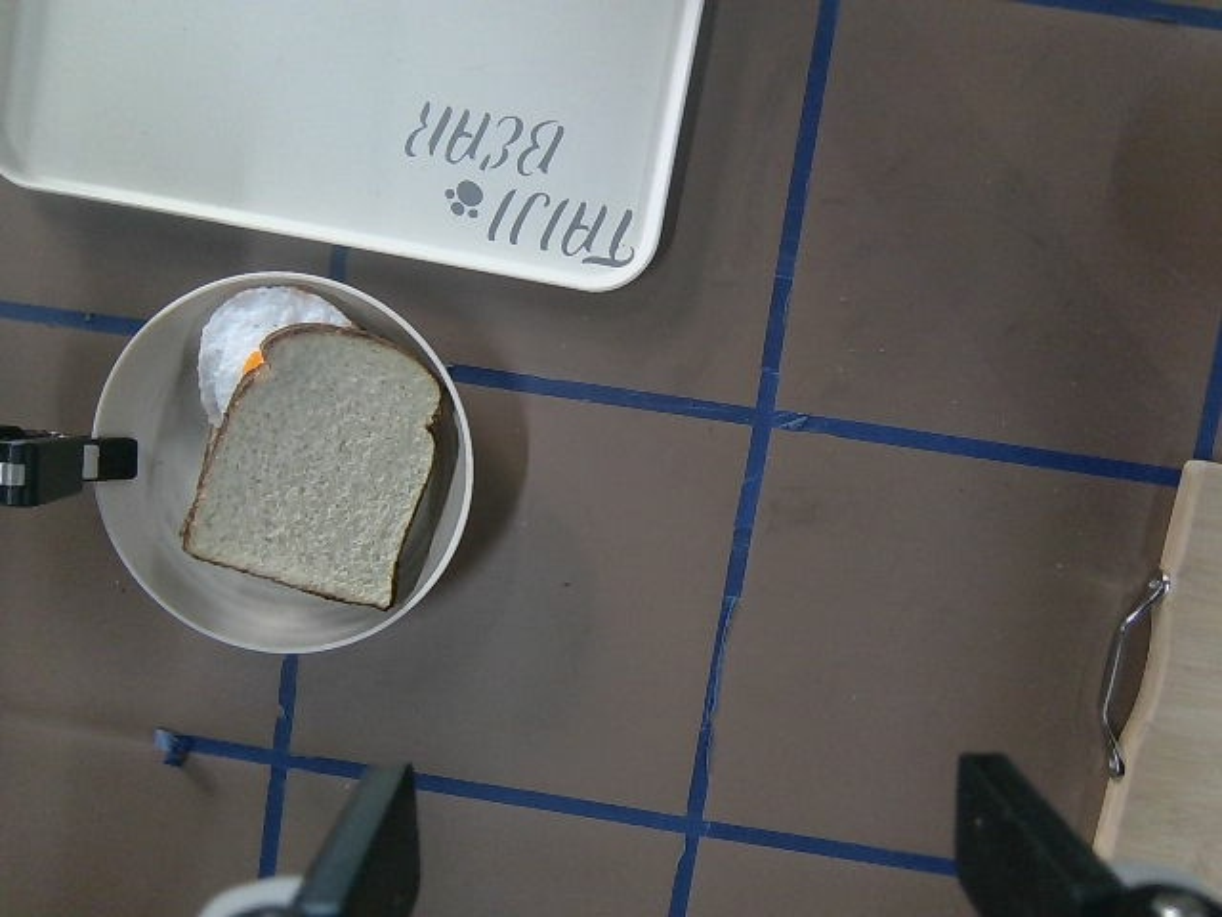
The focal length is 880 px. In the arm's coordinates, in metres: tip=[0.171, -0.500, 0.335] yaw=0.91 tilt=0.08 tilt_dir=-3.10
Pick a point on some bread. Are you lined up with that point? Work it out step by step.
Bread: pixel (319, 453)
Where the gripper would land: (668, 540)
Gap right in the picture ≈ -0.181 m
Gap up in the picture ≈ 0.053 m
Picture right, in the arm's axes = (cos(yaw), sin(yaw)) = (cos(0.91), sin(0.91)) = (0.614, 0.790)
Picture up, in the arm's axes = (-sin(yaw), cos(yaw)) = (-0.790, 0.614)
Move = gap right × picture right + gap up × picture up = -0.181 × (0.614, 0.790) + 0.053 × (-0.790, 0.614) = (-0.153, -0.110) m
Goal = tip + move = (0.171, -0.500) + (-0.153, -0.110) = (0.018, -0.610) m
Length of the move = √((-0.153)² + (-0.110)²) = 0.188 m
Lined up (within 0.02 m)? 0.188 ≥ 0.02, so no
